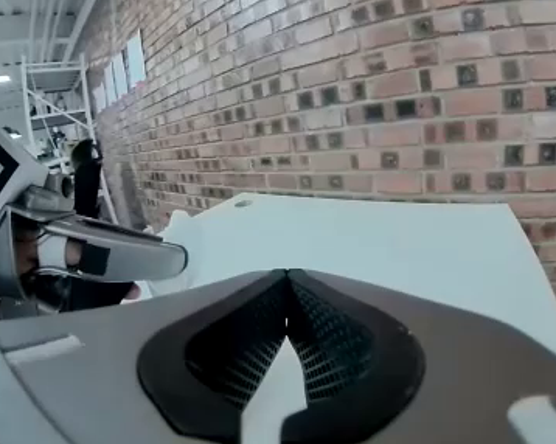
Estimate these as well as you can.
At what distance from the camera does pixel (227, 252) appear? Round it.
Close to 51 cm.

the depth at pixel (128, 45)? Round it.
Somewhere near 102 cm.

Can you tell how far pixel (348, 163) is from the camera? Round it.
Somewhere near 59 cm.

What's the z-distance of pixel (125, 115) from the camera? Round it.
The camera is 132 cm from pixel (125, 115).

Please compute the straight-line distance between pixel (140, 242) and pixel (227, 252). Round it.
They're about 35 cm apart.

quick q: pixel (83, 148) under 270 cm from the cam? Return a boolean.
True

